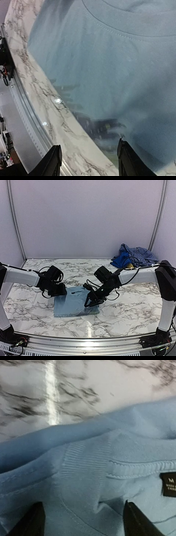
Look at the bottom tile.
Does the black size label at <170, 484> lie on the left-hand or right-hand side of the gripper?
Hmm, right.
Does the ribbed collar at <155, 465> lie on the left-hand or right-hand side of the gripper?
Hmm, right.
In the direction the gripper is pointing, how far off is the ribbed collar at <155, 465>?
That'd be 29 mm.
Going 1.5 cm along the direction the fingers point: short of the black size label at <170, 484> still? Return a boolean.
True
